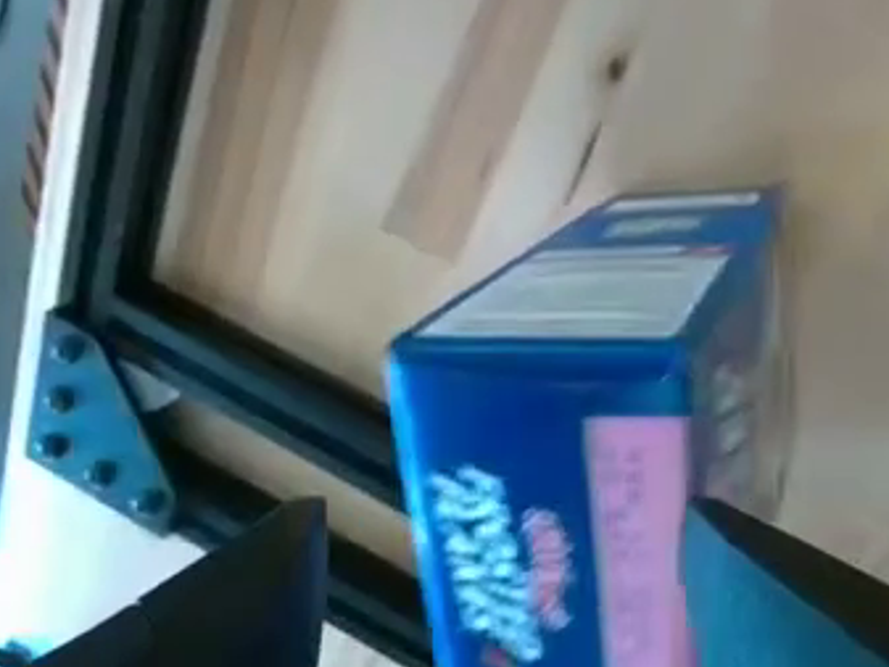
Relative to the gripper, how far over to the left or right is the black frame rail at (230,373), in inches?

2.9 inches left.

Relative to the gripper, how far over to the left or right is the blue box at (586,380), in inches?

0.4 inches right.

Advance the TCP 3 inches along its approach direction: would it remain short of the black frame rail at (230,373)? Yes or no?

Yes.

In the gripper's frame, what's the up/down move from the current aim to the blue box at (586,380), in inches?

0.7 inches up.

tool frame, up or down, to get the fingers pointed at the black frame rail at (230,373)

Down.

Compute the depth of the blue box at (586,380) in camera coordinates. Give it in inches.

4.6 inches.

